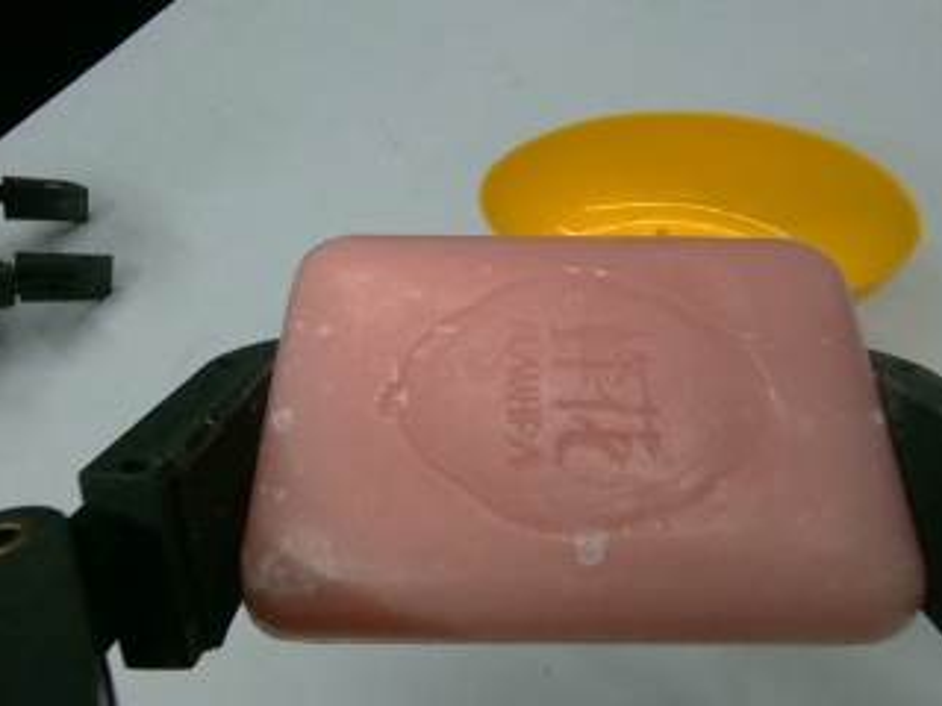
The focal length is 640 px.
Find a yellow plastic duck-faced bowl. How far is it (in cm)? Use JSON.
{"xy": [684, 175], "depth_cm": 21.6}
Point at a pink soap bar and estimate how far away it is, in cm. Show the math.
Pixel: (578, 454)
Endpoints: (266, 438), (887, 438)
Span in pixels = 887 - 266 = 621 px
Actual span: about 7.6 cm
Distance from the camera = focal length * actual span / span in pixels = 640 * 7.6 / 621 = 7.8 cm
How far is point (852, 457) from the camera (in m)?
0.076
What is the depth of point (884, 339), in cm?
20.5
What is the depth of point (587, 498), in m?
0.073
